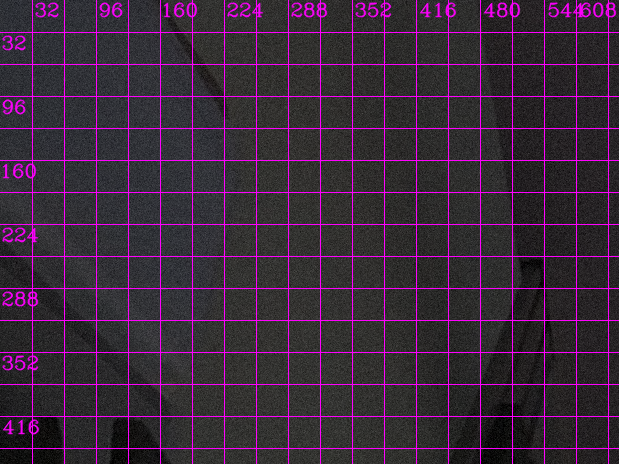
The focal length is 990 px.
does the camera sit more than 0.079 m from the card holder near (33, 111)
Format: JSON {"answer": true}
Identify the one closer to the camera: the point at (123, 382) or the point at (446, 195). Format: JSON {"answer": "point at (123, 382)"}
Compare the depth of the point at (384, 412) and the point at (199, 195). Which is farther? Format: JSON {"answer": "point at (384, 412)"}
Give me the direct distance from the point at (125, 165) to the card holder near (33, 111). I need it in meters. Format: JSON {"answer_m": 0.028}
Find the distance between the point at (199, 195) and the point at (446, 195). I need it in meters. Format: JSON {"answer_m": 0.318}
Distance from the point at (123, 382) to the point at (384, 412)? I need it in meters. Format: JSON {"answer_m": 0.210}
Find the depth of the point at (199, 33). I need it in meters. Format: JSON {"answer_m": 0.259}
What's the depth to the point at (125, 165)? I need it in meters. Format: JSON {"answer_m": 0.184}
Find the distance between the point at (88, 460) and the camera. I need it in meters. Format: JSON {"answer_m": 0.158}
